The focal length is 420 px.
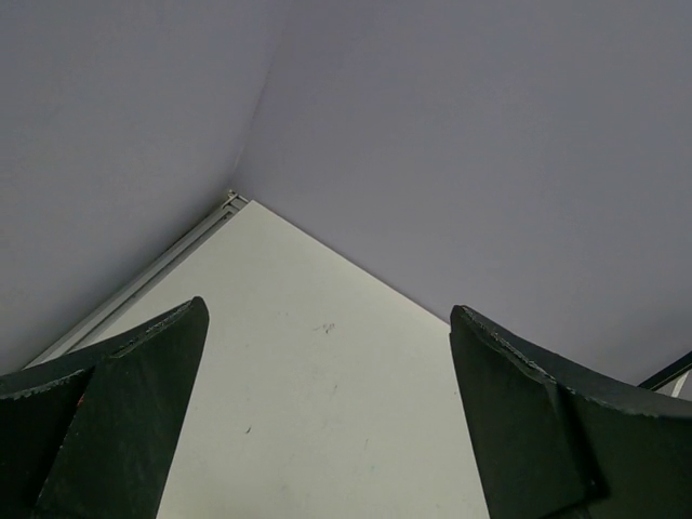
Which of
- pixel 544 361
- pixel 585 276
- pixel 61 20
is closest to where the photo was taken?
pixel 544 361

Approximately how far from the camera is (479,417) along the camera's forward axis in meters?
0.118

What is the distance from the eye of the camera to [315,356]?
64.6 cm

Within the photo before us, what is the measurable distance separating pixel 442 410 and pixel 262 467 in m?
0.313

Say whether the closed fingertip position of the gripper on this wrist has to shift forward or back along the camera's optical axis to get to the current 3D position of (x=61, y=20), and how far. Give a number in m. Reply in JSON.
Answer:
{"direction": "forward", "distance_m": 0.138}

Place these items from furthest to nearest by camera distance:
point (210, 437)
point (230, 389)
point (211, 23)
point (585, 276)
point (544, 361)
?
point (585, 276) > point (230, 389) > point (210, 437) > point (211, 23) > point (544, 361)

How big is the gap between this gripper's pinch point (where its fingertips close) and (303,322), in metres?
0.538

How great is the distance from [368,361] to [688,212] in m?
0.509

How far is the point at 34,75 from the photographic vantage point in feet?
0.959

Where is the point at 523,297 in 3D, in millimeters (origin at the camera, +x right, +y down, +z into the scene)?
(318, 63, 748)

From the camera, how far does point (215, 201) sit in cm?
79.2

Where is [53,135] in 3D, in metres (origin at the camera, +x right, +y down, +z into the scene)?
(-0.235, -0.102, 0.338)

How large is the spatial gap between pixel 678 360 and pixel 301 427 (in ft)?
2.003

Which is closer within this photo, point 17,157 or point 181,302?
point 17,157

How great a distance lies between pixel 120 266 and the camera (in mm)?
575

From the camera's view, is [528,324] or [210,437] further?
[528,324]

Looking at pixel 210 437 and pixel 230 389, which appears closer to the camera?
pixel 210 437

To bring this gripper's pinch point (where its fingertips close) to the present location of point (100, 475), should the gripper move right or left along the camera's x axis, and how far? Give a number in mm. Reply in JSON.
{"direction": "left", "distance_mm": 44}

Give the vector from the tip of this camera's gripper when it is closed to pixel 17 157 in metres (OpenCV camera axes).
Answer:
(-0.242, -0.097, 0.169)

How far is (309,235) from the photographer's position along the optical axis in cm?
82.5

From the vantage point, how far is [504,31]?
539 millimetres

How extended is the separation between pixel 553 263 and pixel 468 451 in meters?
0.331

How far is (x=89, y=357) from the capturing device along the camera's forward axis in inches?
3.64

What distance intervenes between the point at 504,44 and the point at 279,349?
519 mm

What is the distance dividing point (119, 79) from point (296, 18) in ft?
1.111

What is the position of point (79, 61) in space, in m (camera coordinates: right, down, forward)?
(-0.203, -0.154, 0.321)

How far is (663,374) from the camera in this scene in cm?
68.5
